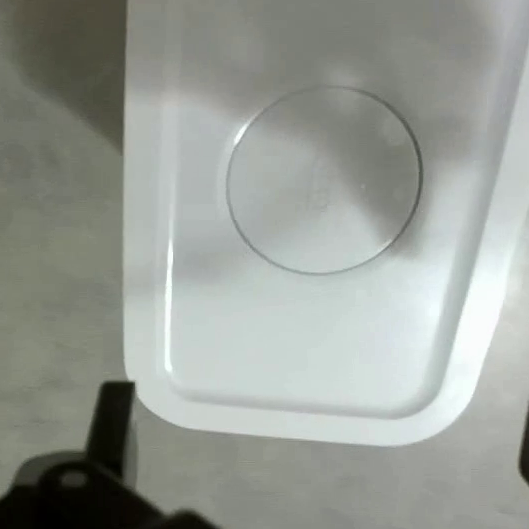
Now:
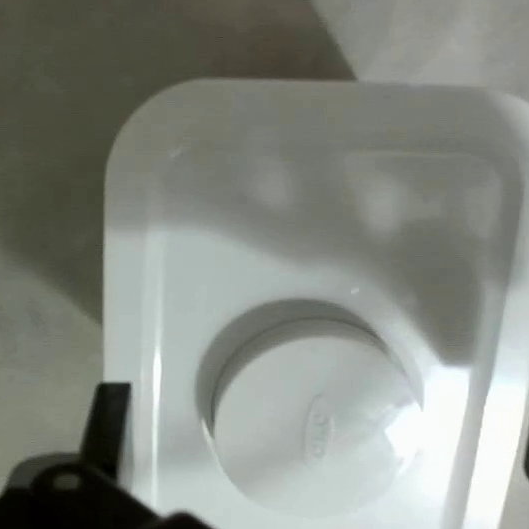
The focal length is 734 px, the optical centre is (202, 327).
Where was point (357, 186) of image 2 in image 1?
out of view
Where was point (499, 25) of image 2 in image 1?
out of view
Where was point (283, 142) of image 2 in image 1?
out of view
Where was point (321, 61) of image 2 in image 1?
out of view
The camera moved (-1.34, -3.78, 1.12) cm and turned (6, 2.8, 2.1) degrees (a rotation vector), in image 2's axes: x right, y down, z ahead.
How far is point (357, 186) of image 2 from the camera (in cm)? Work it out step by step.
Same point in image 1: out of view, so can't triangulate
Depth: about 17.3 cm
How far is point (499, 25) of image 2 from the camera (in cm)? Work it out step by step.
Same point in image 1: out of view, so can't triangulate
Depth: about 30.8 cm
